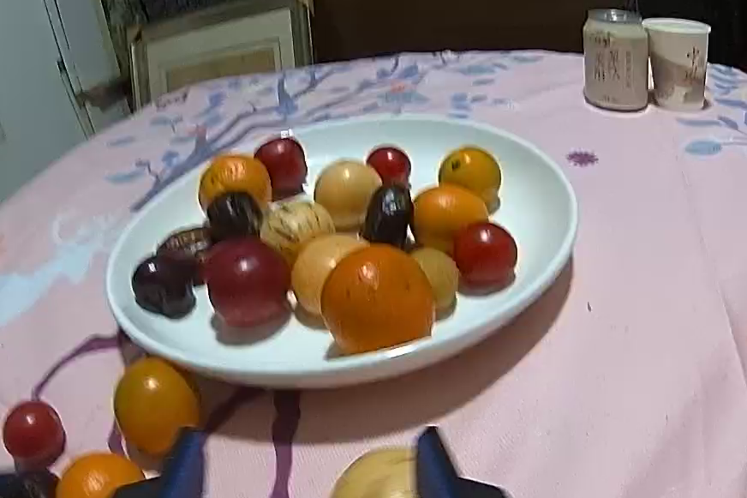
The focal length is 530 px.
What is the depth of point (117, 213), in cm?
42.4
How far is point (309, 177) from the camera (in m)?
0.367
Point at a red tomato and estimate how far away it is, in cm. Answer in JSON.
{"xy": [481, 250], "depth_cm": 22.7}
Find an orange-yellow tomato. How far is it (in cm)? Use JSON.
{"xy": [377, 297], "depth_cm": 19.2}
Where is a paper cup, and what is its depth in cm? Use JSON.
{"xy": [677, 41], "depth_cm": 34.7}
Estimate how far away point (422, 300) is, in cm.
19.6
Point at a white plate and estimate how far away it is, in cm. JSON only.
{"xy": [534, 212], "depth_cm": 26.4}
